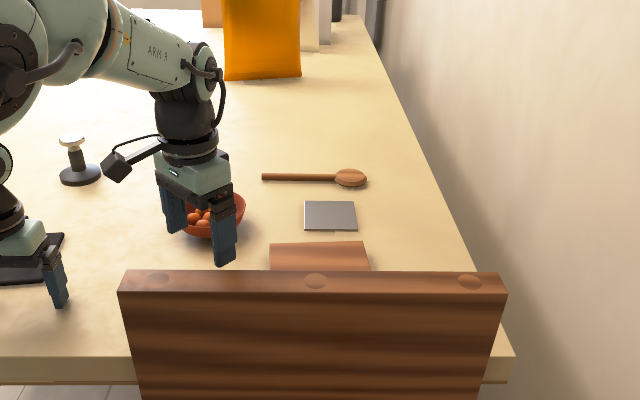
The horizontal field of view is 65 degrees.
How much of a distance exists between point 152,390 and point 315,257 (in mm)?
310

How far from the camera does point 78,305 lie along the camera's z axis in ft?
2.43

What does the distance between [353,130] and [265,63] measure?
1.488 feet

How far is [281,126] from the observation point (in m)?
1.32

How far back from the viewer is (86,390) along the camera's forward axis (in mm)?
1475

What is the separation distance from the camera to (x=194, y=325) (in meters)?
0.58

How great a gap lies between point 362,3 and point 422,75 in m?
1.03

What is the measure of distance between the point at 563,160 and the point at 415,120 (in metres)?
1.30

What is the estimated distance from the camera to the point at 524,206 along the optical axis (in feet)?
3.80

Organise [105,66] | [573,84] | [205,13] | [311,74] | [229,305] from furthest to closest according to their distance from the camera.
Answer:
[205,13], [311,74], [573,84], [229,305], [105,66]

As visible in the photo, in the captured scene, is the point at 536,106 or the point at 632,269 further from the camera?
the point at 536,106

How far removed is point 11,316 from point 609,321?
36.68 inches

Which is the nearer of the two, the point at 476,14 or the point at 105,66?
the point at 105,66

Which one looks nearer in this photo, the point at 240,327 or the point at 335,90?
the point at 240,327

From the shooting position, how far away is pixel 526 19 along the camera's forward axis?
1161 mm

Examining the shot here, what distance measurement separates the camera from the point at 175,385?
635 millimetres

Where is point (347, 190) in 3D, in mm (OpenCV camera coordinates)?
(58, -20, 1051)

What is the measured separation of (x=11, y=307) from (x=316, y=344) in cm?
46.4

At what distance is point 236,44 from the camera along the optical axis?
1.53 meters

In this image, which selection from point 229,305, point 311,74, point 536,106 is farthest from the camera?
point 311,74

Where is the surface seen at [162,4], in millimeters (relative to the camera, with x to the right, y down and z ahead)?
(-1291, -1603, 4119)

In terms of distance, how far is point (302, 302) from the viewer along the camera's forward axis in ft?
1.86

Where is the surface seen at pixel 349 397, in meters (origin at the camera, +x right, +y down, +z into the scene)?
(0.039, 0.259, 0.658)
